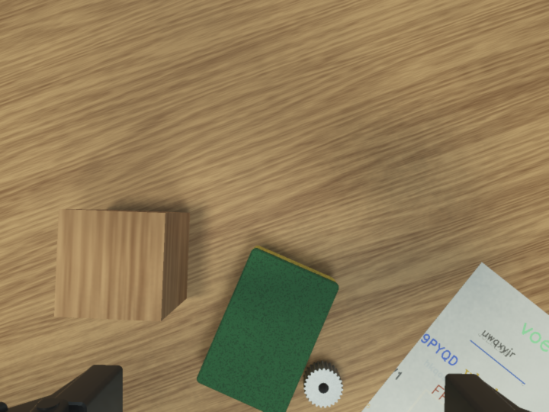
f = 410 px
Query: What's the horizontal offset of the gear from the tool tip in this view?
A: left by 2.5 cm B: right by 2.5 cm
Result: B
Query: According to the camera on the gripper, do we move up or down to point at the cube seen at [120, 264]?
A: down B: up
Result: B
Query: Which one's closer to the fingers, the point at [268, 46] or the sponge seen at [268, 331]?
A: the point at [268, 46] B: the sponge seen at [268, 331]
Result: B
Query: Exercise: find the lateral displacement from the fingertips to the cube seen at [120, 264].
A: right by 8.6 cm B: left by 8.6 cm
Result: B
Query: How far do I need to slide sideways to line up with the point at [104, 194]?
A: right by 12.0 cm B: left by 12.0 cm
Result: B
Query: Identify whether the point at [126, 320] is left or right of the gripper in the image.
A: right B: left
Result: B
